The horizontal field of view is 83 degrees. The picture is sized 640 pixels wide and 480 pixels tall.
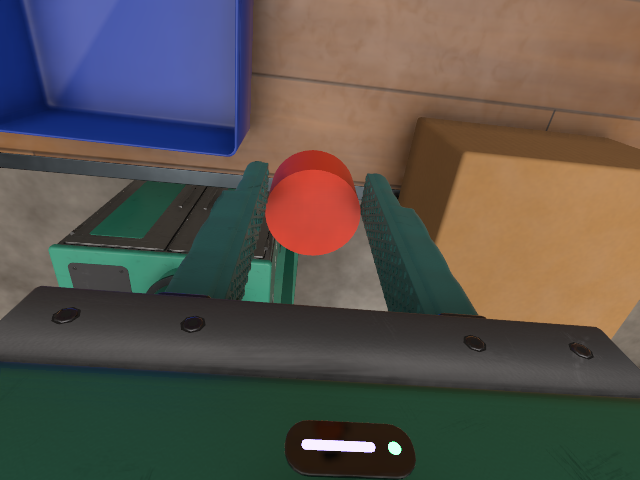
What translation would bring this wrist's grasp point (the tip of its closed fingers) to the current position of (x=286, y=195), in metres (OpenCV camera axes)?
(-0.017, 0.005, -0.001)

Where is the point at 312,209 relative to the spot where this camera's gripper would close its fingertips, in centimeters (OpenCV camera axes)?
(-0.2, 1.2, 0.3)

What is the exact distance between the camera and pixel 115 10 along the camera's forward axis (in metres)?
0.442

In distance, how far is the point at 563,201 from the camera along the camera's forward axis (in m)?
0.399

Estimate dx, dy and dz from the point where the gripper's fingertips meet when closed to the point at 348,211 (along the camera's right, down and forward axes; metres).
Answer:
(0.019, 0.013, 0.005)

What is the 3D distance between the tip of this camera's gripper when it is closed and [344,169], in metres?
0.028

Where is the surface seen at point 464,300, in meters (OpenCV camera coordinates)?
(0.043, 0.018, 0.107)

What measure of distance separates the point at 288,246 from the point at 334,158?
0.063m

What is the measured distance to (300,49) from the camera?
474 mm

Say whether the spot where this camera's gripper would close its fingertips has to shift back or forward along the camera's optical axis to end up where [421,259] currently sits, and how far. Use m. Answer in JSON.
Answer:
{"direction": "back", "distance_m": 0.082}

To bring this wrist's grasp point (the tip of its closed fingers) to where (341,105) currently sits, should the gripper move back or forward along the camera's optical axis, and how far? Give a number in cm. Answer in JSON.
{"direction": "forward", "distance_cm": 30.5}

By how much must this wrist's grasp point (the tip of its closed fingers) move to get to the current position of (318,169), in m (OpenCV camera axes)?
(0.001, -0.009, -0.008)

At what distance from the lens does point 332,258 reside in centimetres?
159.7

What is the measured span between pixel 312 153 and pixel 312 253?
0.062 m

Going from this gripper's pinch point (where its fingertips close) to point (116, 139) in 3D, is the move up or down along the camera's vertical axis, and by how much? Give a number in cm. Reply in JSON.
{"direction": "up", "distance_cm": 8.7}

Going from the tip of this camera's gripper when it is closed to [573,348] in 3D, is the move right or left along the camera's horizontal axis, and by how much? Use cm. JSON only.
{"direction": "right", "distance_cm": 5.7}

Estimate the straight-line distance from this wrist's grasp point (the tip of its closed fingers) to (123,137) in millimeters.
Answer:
333

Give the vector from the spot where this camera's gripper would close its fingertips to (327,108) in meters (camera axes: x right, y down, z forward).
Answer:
(0.013, -0.158, 0.306)

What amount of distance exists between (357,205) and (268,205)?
2.03 inches

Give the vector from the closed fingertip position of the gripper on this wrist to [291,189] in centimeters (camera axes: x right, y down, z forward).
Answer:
(-1.4, 0.2, -0.3)
